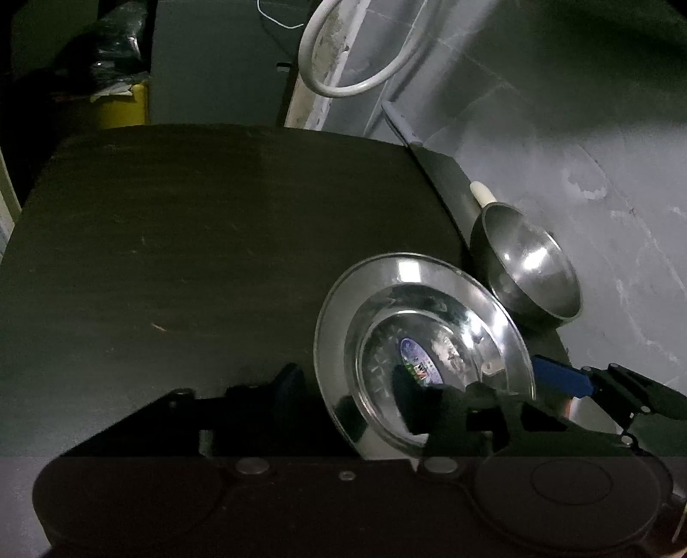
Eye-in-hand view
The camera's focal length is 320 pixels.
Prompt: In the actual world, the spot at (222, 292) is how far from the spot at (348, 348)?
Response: 8.1 centimetres.

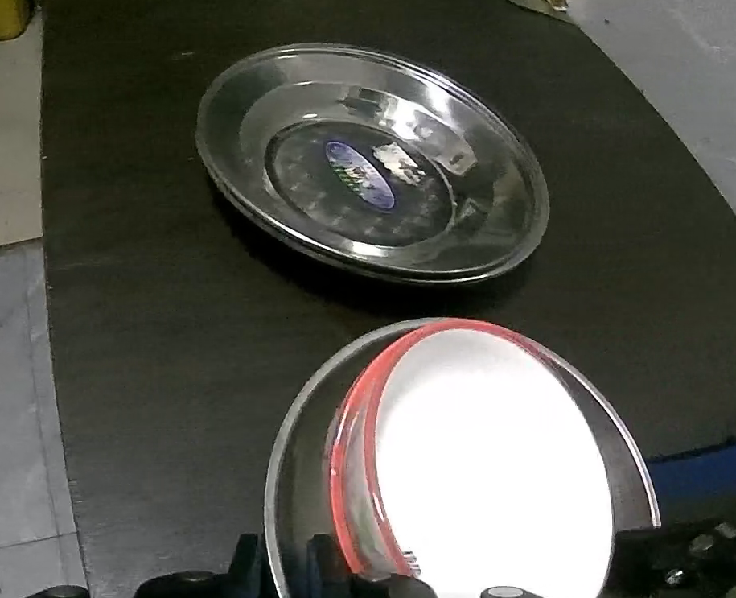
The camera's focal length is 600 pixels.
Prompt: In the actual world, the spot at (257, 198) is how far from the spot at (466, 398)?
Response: 11.6 centimetres.

